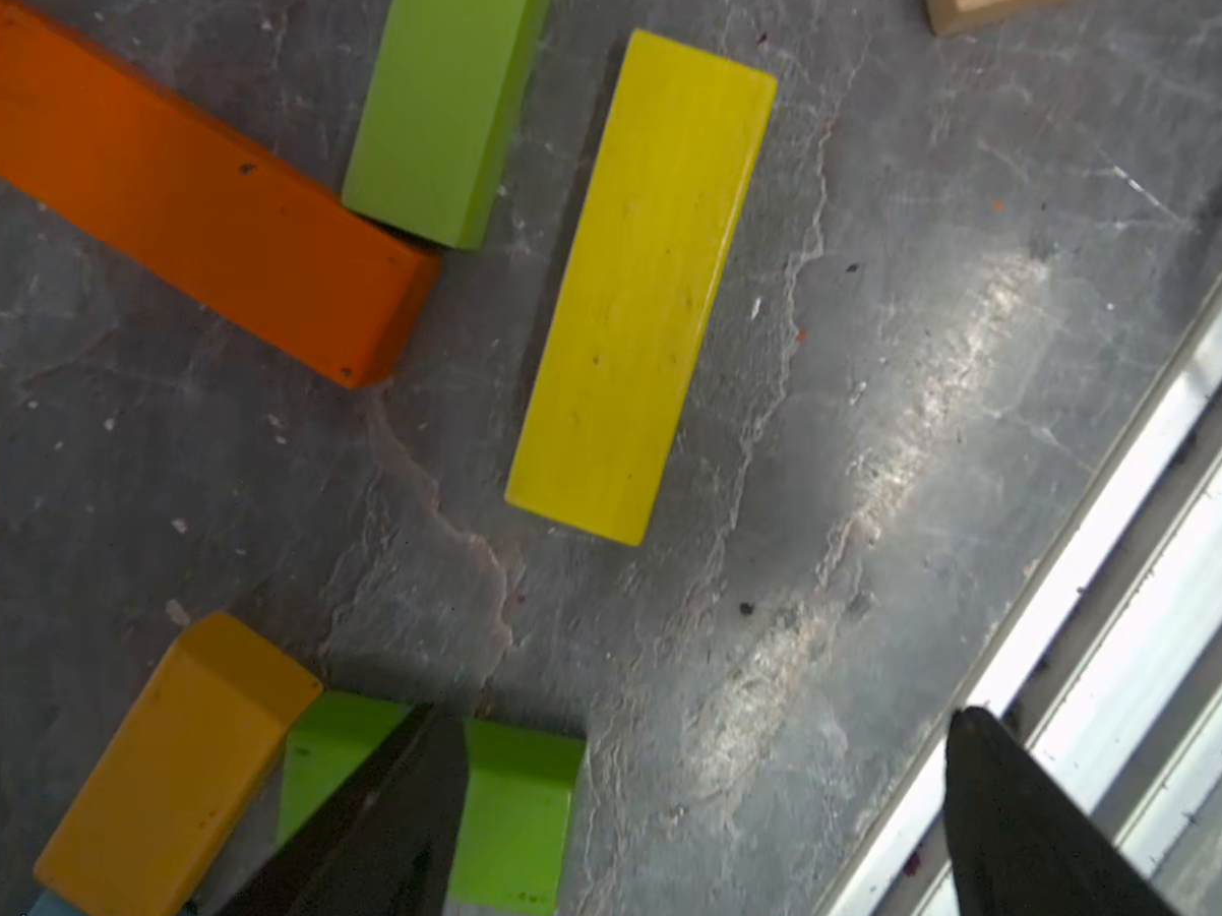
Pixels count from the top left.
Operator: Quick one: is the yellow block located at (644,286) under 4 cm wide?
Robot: yes
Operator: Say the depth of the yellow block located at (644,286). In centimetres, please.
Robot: 12.9 cm
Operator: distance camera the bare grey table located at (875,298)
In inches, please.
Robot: 5.6 in
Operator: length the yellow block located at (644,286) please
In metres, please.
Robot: 0.087 m
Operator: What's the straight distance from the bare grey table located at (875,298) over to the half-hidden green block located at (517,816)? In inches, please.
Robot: 4.9 in
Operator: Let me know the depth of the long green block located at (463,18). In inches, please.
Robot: 5.0 in
